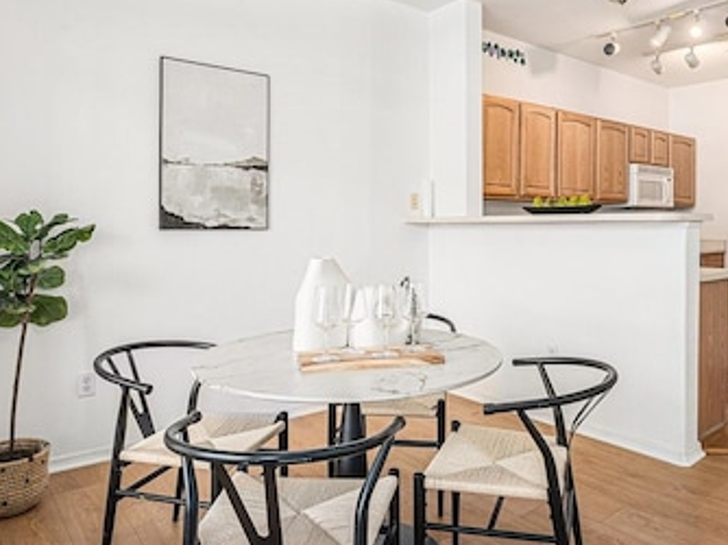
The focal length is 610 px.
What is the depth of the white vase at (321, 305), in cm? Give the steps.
Edges: (323, 257), (318, 351)
Actual size ≈ 31.3 cm
Size in the image = √((323 - 318)² + (351 - 257)²) = 94 px
Depth = focal length × actual size / size in the image = 610 × 31.3 / 94 = 203.1 cm
